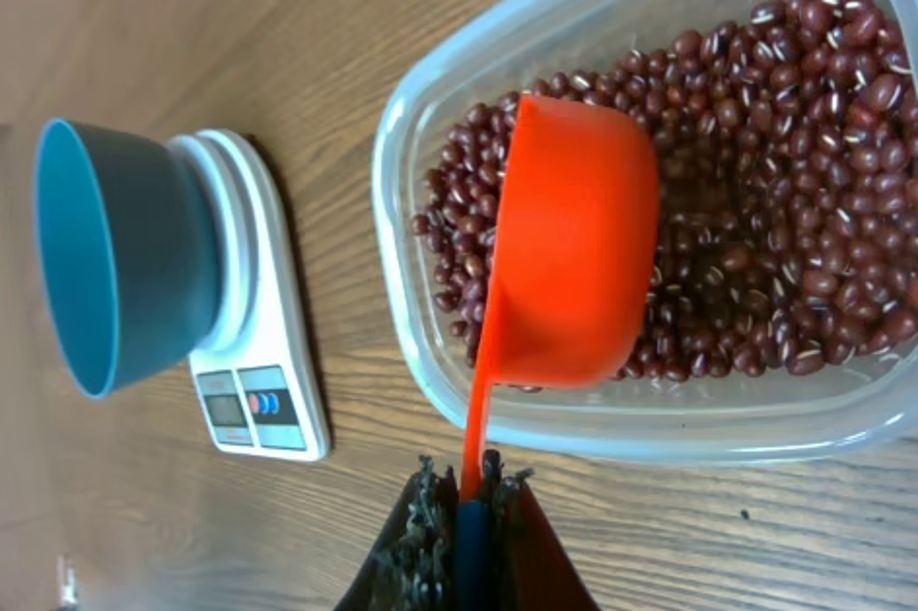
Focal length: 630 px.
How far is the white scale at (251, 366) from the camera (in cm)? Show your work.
Actual span ≈ 21.3 cm
Edges: (205, 132), (270, 456)
Apparent span = √((270 − 205)² + (456 − 132)²) = 330 px
Distance = focal length × actual span / apparent span = 630 × 21.3 / 330 = 40.7 cm
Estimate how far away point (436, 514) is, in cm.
7.6
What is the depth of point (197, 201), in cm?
36.6
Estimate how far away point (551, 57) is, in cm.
17.5
